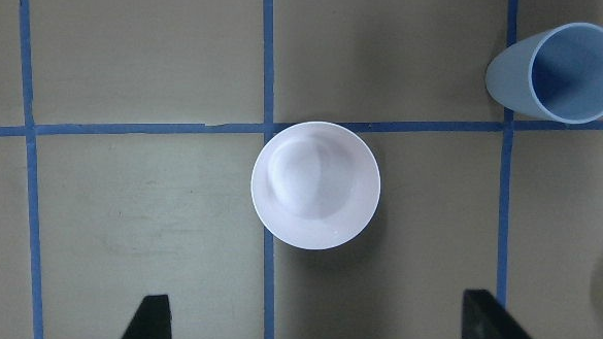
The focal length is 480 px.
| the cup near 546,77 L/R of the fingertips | Right |
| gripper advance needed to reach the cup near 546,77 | 0.310 m |
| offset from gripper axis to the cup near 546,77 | Right: 0.245 m and up: 0.075 m |
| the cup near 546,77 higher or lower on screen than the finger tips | Higher |
